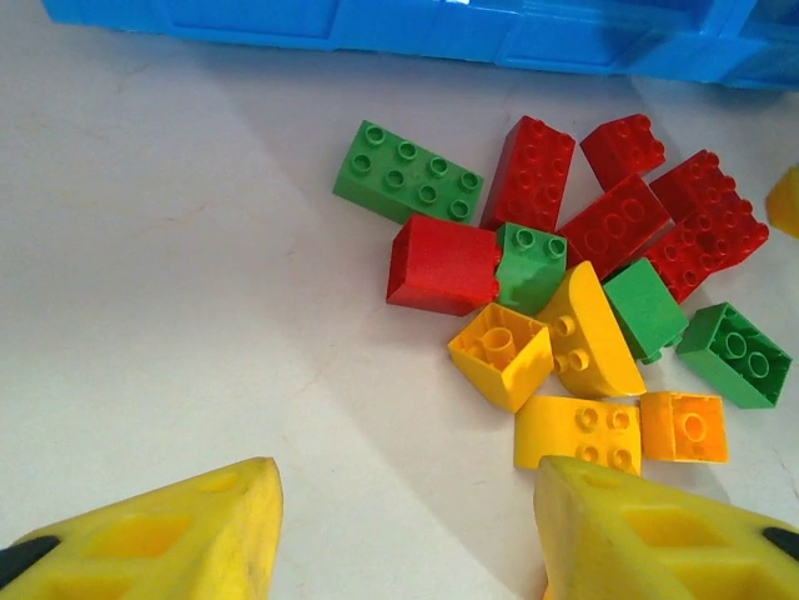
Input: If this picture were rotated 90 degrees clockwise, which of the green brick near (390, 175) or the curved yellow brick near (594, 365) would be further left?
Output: the curved yellow brick
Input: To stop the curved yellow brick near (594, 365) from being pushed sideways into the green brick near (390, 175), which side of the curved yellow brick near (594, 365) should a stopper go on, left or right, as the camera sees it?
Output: left
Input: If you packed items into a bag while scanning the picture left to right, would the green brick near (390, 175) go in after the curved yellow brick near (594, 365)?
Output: no
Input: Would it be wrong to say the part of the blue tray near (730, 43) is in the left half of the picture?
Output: yes
